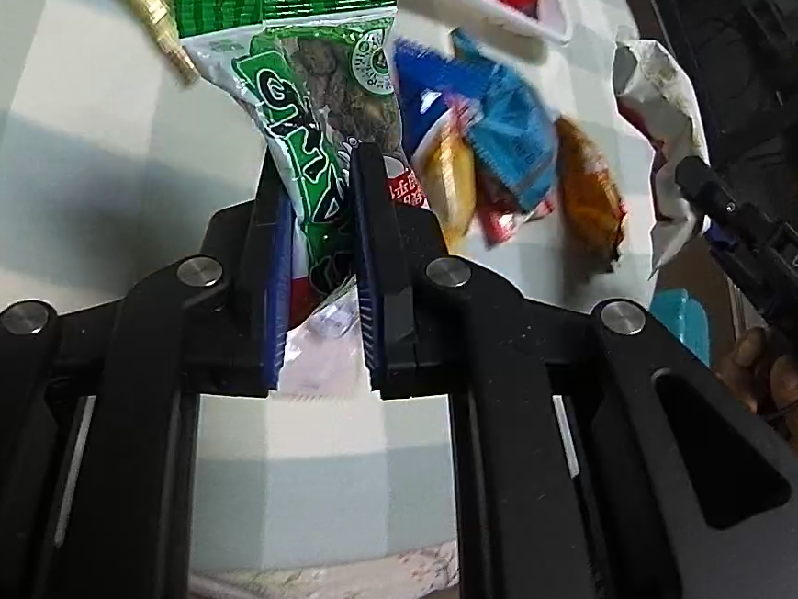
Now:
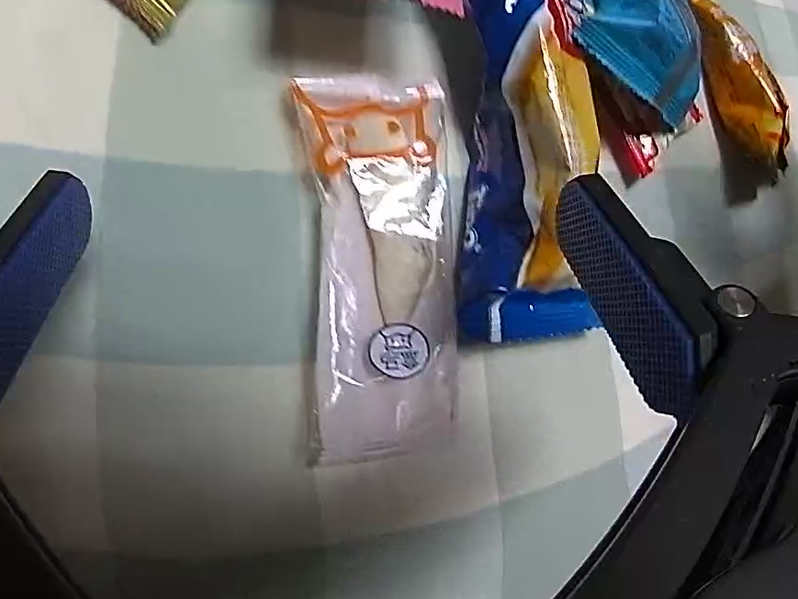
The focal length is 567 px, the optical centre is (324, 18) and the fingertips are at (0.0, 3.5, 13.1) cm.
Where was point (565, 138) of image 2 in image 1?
[449, 200]
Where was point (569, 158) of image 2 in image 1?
[451, 214]
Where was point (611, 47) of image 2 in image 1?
[490, 146]
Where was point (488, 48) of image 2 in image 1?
[406, 132]
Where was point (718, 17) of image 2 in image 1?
[578, 138]
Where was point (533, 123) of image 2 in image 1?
[429, 186]
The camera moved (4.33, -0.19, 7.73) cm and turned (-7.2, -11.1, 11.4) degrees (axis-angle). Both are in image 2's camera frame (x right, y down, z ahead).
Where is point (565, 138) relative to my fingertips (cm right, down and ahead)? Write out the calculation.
Match in image 1: (449, 200)
Lens distortion: significant, but it mostly cancels in the depth
Corrected for the turn = (449, 200) rotated by (7.2, 11.1, -11.4) degrees = (593, 94)
Disparity in y = 94 − 138 = -44 px
Pixels from centre = 94 − 18 = 76 px
Depth = (focal length × move down − pixels from centre × move ahead) / disparity = (567 × (-0.19) − 76 × 7.73) / (-44) = (-107.73 − 587.48) / (-44) = -695.21 / (-44) = 15.8 cm
Right of the camera ≈ 7.3 cm
Down from the camera ≈ 3.6 cm
Offset = (right, down, depth) − fingertips = (7.3, 3.6, 15.8) − (0.0, 3.5, 13.1) = (7.3, 0.1, 2.7) cm
Is that point where the fingertips would close? no
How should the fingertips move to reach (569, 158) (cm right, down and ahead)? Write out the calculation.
Match in image 1: (451, 214)
Lens distortion: significant, but it mostly cancels in the depth
Corrected for the turn = (451, 214) rotated by (7.2, 11.1, -11.4) degrees = (598, 107)
Disparity in y = 107 − 158 = -51 px
Pixels from centre = 107 − 18 = 89 px
Depth = (focal length × move down − pixels from centre × move ahead) / disparity = (567 × (-0.19) − 89 × 7.73) / (-51) = (-107.73 − 687.97) / (-51) = -795.7 / (-51) = 15.6 cm
Right of the camera ≈ 7.4 cm
Down from the camera ≈ 4.2 cm
Offset = (right, down, depth) − fingertips = (7.4, 4.2, 15.6) − (0.0, 3.5, 13.1) = (7.4, 0.7, 2.5) cm
Is that point where the fingertips would close? no
